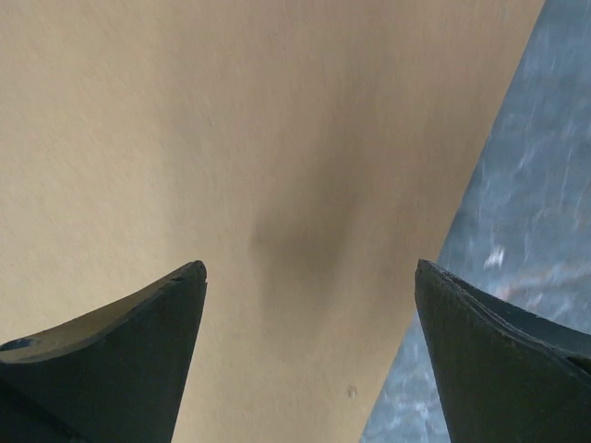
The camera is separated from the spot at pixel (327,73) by 0.169 m.
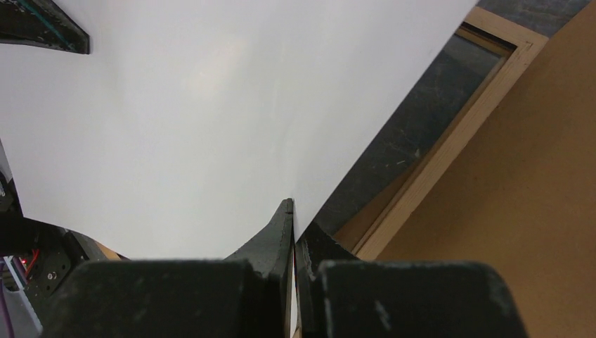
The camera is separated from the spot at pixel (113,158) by 0.230 m.
